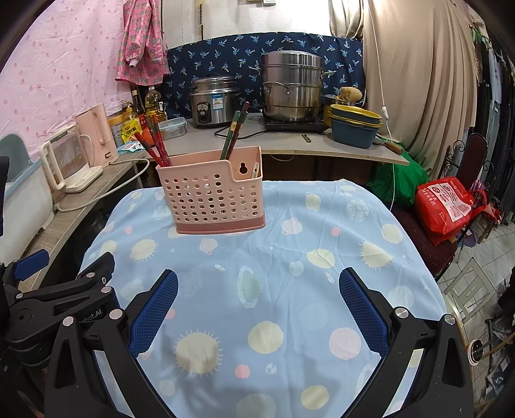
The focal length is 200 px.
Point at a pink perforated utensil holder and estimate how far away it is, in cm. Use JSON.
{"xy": [214, 194], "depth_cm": 33.8}
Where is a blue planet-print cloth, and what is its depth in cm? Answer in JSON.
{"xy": [289, 257], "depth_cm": 32.1}
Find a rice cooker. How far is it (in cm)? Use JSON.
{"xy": [214, 102], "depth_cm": 79.7}
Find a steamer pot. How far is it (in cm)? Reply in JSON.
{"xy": [291, 86], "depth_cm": 66.6}
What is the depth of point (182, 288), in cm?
28.9
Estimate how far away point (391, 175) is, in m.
0.760
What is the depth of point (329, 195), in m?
0.419
